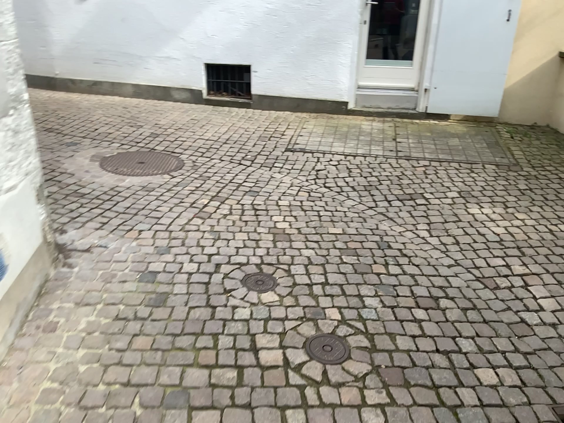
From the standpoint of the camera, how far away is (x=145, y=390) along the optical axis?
5.91 ft

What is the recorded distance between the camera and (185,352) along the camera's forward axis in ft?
6.58

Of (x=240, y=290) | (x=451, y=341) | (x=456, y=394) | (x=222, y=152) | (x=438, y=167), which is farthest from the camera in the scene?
(x=222, y=152)

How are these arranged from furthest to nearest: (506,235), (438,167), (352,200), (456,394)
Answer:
1. (438,167)
2. (352,200)
3. (506,235)
4. (456,394)

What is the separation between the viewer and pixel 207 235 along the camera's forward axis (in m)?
2.99

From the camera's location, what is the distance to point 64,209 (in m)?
3.23

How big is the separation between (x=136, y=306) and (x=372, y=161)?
2892 mm

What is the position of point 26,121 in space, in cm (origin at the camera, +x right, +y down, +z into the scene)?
(-121, -44, 227)

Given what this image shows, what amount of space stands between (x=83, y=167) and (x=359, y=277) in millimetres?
2712

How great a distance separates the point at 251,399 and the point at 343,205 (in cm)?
203

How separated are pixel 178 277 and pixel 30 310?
71 centimetres

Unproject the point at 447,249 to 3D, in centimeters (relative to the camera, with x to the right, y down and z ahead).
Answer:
(108, 24, 298)

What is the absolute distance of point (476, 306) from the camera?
2.43 m

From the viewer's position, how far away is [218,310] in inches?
90.0

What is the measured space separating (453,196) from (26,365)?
10.3ft

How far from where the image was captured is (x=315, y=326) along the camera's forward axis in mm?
2213

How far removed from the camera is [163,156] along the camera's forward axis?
4.50 m

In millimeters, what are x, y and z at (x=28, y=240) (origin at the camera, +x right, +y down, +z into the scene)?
(-1179, 135, 2225)

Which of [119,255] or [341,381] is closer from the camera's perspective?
[341,381]

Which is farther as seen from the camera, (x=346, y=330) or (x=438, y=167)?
(x=438, y=167)

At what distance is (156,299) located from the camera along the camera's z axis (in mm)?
2340

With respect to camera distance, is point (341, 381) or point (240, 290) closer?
point (341, 381)

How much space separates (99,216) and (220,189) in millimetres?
967
